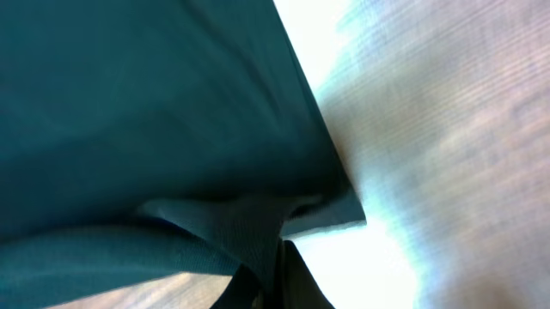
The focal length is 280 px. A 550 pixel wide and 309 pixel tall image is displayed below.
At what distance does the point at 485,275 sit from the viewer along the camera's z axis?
0.602ft

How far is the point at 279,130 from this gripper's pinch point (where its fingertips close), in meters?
0.104

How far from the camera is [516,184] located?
0.167 meters

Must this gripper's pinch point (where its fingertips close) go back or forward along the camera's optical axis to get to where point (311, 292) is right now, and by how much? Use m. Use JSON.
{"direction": "back", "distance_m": 0.035}

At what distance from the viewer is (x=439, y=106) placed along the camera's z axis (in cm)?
16.5

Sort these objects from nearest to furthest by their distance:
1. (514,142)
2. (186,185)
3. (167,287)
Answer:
(514,142) < (186,185) < (167,287)

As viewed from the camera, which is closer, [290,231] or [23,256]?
[290,231]

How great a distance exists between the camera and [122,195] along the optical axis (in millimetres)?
225

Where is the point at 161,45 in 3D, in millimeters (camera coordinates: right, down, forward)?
(-75, -72, 186)

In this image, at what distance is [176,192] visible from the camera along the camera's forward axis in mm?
215

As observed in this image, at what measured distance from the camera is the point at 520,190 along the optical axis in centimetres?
16.7

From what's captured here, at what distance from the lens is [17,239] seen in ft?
0.800

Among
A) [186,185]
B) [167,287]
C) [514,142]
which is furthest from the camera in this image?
[167,287]

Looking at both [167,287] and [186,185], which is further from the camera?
[167,287]

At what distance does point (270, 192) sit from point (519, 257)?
0.543ft

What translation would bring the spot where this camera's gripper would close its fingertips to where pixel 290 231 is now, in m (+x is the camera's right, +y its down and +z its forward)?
(0.013, 0.021, 0.104)

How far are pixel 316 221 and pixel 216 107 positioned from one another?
105mm

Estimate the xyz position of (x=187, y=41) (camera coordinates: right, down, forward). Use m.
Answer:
(-0.055, -0.073, 0.182)

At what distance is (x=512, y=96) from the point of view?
0.156 m

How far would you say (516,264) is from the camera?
0.584 feet

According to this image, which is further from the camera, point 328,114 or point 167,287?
point 167,287

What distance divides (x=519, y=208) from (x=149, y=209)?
0.255 metres

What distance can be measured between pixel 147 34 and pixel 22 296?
27.9cm

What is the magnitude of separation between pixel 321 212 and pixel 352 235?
28 millimetres

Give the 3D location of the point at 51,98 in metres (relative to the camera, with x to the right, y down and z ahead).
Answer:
(-0.171, -0.043, 0.213)

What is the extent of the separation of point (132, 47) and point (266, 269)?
18.1 centimetres

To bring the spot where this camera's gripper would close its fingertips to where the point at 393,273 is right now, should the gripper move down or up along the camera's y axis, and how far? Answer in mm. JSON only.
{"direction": "down", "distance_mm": 50}
